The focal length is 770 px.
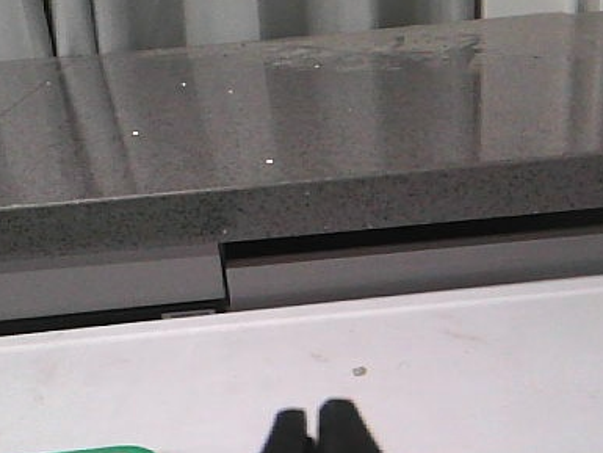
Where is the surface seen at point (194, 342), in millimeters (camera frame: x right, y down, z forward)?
(-73, 80, 528)

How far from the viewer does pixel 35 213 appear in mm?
518

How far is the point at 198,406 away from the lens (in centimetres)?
45.8

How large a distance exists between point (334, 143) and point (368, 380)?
0.20m

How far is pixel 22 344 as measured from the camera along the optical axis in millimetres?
545

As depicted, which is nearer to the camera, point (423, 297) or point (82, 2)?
point (423, 297)

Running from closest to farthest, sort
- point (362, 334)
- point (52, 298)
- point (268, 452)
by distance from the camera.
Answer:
1. point (268, 452)
2. point (362, 334)
3. point (52, 298)

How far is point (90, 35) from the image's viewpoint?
1102 mm

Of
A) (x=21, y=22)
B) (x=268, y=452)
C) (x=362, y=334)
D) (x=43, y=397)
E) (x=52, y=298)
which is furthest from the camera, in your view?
(x=21, y=22)

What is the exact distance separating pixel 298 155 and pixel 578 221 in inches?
8.42

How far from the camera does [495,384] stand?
0.45m

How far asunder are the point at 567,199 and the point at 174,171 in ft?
0.91

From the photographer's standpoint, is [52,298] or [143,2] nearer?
[52,298]

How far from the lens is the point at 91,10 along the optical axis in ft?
3.59

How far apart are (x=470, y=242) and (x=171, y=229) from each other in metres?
0.22

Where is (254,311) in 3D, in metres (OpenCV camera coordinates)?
(-0.034, 0.062, 0.560)

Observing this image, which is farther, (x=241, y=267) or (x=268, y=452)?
(x=241, y=267)

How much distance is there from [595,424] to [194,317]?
281 mm

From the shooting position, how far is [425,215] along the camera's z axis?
0.53 meters

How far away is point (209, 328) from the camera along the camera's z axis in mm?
544

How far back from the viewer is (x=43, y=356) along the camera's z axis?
52.7 centimetres

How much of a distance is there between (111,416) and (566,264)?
13.42 inches

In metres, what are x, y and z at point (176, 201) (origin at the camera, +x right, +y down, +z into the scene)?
(-0.084, -0.017, 0.519)
